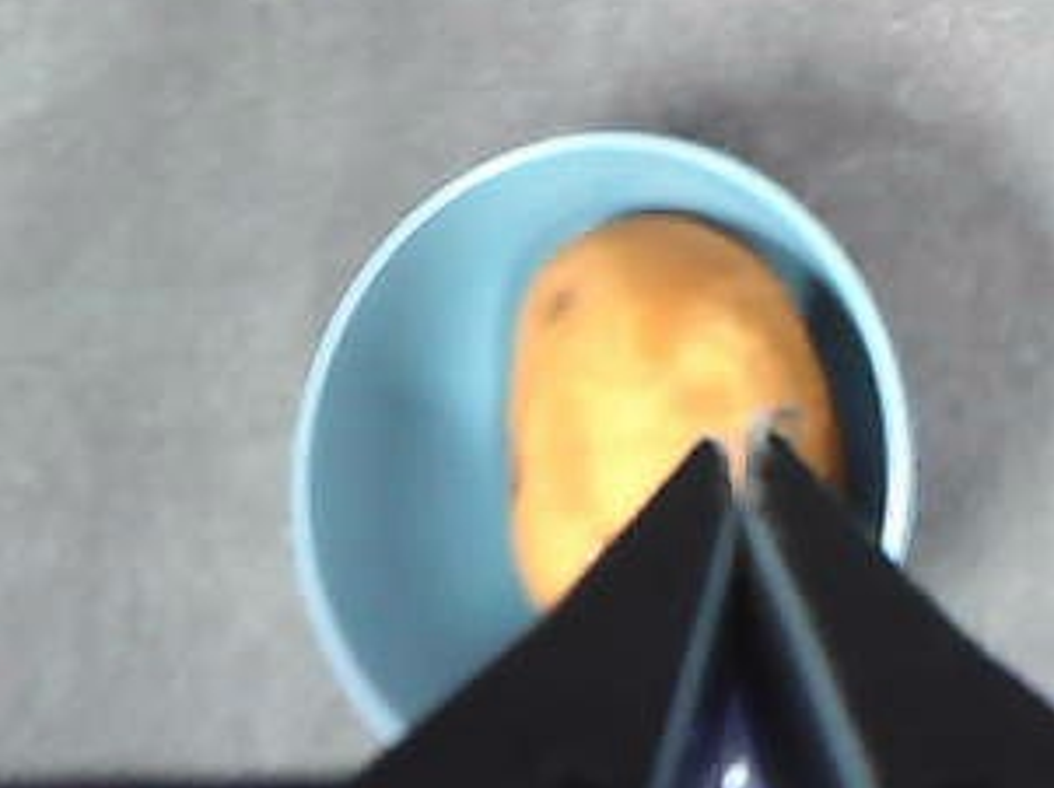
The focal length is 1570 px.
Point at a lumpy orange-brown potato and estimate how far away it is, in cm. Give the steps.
Pixel: (660, 334)
Opposite edges: (512, 443), (799, 322)
Span in pixels = √((799 - 512)² + (443 - 322)²) = 311 px
Physical span ≈ 5.6 cm
Depth = focal length × physical span / span in pixels = 1570 × 5.6 / 311 = 28.3 cm
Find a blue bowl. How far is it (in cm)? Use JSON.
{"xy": [411, 579], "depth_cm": 30.5}
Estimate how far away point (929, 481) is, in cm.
31.4
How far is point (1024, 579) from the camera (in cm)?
30.4
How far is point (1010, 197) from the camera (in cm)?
31.8
